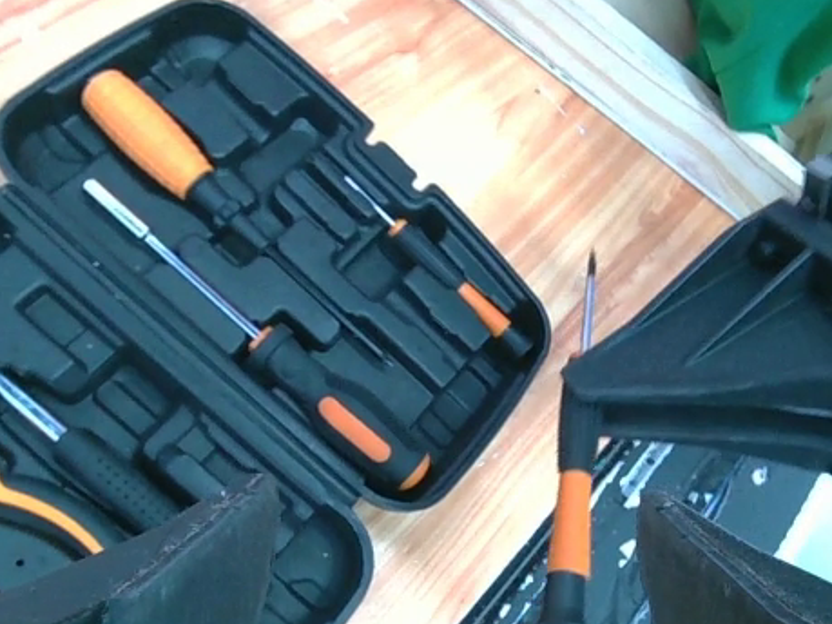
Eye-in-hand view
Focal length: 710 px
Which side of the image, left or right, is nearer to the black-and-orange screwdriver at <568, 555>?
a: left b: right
b
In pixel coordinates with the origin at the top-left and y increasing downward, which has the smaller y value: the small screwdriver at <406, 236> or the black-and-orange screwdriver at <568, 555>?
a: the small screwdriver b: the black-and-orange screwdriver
a
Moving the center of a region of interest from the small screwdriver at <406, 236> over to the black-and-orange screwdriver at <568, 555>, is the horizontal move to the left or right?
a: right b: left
a
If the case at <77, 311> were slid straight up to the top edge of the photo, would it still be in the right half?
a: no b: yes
a
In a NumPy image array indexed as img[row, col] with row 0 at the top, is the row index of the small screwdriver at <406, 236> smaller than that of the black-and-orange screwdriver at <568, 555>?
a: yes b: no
a
